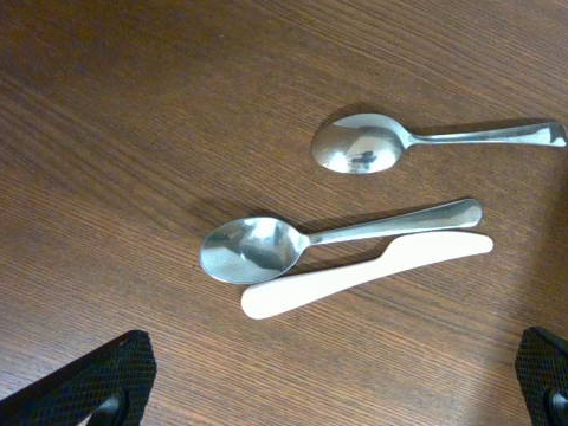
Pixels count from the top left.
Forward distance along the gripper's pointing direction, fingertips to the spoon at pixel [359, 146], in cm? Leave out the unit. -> 19
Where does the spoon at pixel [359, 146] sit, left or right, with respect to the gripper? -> right
